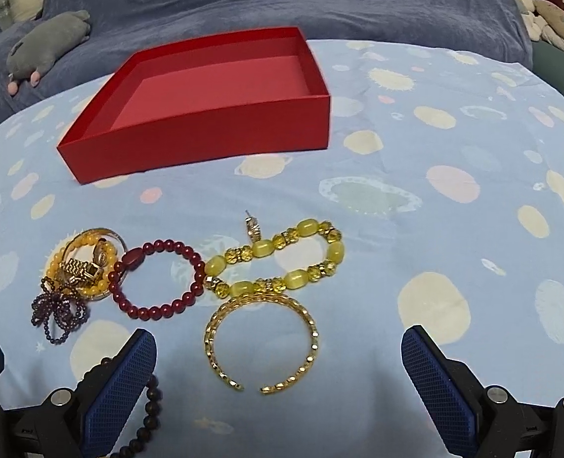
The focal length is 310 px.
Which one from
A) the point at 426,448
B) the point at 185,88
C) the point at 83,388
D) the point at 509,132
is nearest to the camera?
the point at 83,388

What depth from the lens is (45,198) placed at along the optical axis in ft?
0.81

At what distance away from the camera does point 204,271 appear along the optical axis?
0.18 metres

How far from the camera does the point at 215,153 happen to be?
24.3cm

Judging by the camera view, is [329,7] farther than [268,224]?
Yes

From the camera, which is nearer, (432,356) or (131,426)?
(432,356)

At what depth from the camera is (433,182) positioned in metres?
0.22

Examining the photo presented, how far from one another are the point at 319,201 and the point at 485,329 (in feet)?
0.45

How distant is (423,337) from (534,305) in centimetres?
12.5

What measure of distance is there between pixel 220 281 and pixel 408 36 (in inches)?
37.66

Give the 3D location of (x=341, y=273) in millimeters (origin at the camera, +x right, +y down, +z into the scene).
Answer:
(35, 26, 175)

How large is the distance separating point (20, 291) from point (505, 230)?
1.255 ft

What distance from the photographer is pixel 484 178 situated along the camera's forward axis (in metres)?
0.22

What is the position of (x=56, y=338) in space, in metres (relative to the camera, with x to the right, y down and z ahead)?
(-0.152, 0.071, 0.155)

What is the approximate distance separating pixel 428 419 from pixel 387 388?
28mm

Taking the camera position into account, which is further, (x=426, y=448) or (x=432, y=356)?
(x=426, y=448)

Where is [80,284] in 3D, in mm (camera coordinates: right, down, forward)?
(-137, 36, 174)

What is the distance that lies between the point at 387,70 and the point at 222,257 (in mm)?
337

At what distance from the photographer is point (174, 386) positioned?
5.44 inches

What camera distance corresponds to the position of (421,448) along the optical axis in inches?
4.28

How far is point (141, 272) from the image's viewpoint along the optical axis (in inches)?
7.26

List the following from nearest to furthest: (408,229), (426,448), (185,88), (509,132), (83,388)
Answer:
(83,388)
(426,448)
(408,229)
(509,132)
(185,88)

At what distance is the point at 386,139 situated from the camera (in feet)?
0.83
